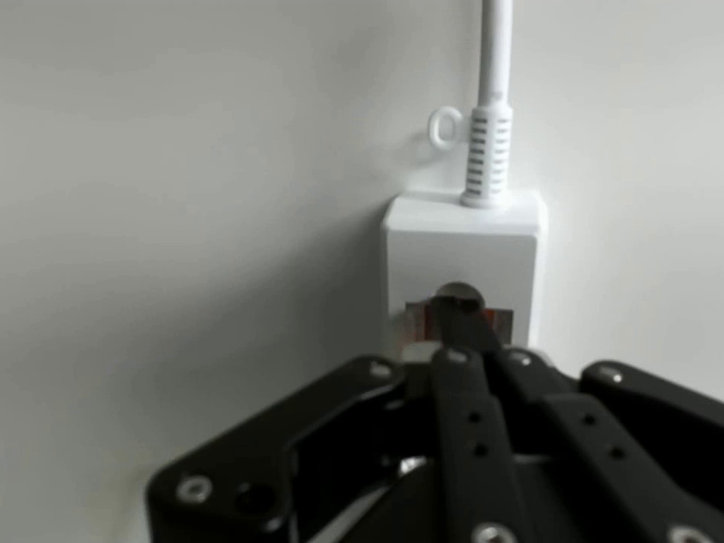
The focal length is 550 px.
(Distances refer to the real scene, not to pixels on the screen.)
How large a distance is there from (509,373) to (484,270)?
0.050 meters

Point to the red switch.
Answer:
(501, 320)

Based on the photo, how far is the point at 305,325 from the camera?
23.6cm

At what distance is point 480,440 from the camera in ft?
0.300

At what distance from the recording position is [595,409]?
101mm

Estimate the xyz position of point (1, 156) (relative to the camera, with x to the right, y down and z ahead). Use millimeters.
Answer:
(-154, -49, 236)

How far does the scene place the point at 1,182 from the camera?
0.789ft

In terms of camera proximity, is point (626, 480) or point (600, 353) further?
point (600, 353)

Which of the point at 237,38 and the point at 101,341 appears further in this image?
the point at 101,341

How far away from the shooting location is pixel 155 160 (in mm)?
220

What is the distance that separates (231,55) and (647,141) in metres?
0.143

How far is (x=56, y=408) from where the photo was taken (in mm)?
292

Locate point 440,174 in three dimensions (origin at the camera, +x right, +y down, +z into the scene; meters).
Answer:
(0.028, -0.034, 0.197)

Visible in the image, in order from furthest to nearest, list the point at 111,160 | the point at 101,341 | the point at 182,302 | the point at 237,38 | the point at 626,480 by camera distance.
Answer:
the point at 101,341 → the point at 182,302 → the point at 111,160 → the point at 237,38 → the point at 626,480

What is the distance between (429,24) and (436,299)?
89 mm

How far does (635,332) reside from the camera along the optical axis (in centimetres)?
20.4

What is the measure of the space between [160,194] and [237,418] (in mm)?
112

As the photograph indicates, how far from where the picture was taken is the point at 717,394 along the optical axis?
0.679 ft
